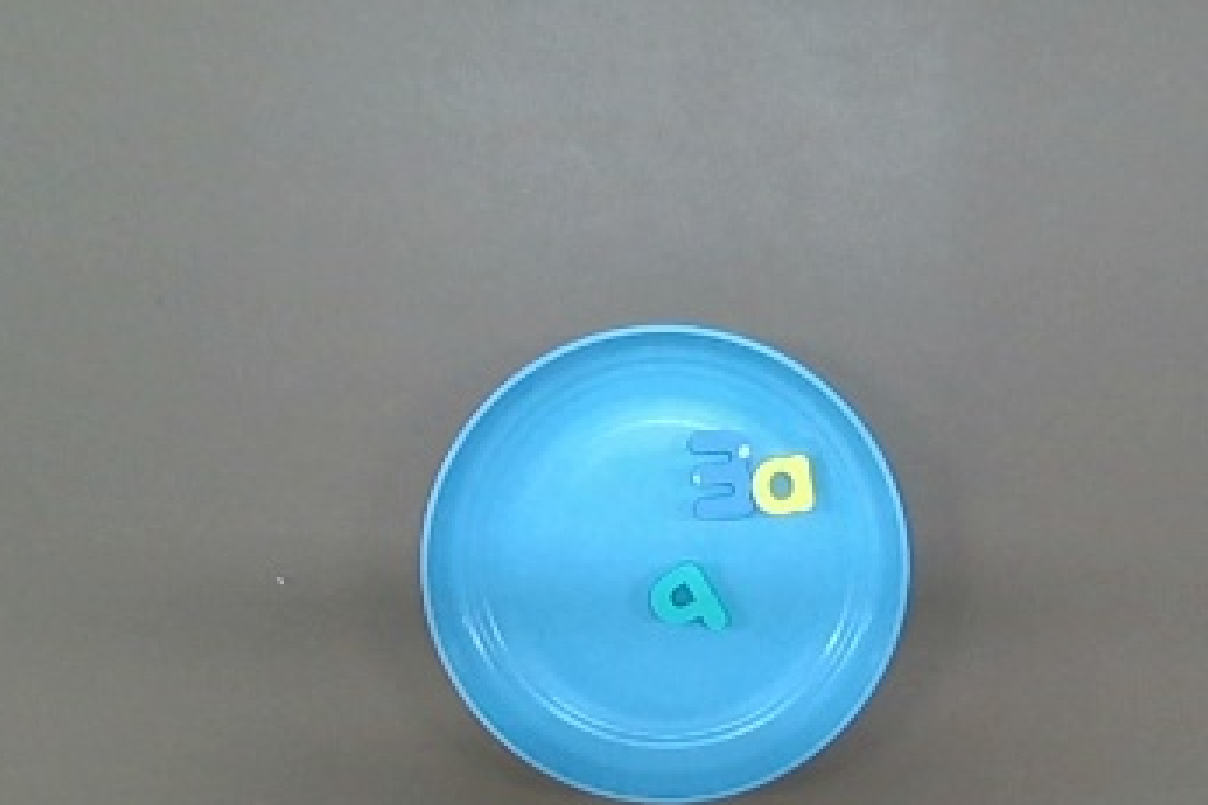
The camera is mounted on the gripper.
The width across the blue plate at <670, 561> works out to 7.8 in.
